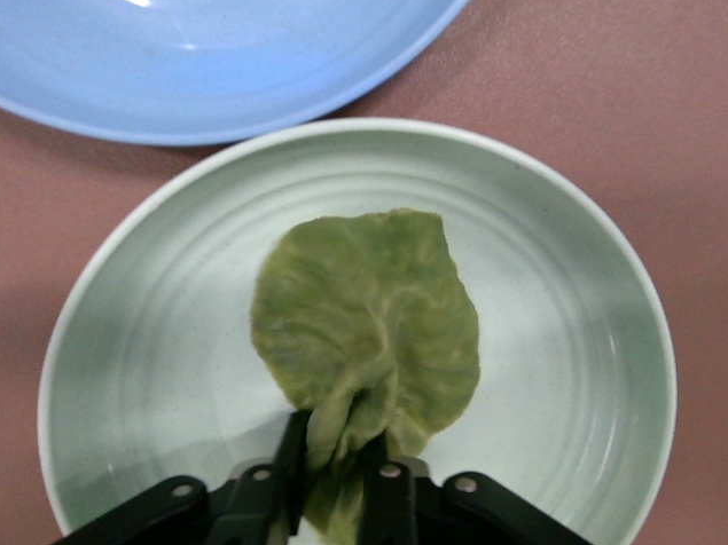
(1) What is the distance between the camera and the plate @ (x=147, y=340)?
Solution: 14.4 centimetres
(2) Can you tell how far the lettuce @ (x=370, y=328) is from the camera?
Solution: 13.9 centimetres
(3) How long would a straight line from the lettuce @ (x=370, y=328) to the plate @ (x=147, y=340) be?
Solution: 7.3 centimetres
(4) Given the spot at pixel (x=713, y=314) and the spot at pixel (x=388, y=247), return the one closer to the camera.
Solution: The spot at pixel (x=388, y=247)
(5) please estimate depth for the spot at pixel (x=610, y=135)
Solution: 14.9 centimetres
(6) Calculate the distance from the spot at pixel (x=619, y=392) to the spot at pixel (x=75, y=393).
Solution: 17.5 centimetres
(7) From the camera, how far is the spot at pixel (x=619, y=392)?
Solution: 14.7 centimetres
